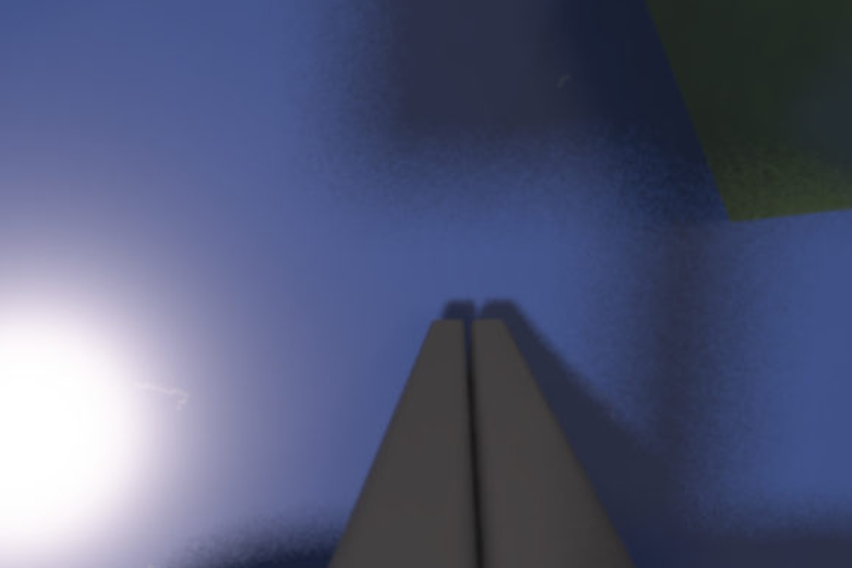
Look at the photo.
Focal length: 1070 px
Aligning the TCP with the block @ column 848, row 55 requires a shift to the right.
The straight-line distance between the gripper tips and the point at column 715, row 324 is 4 centimeters.
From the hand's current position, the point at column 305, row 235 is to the left.
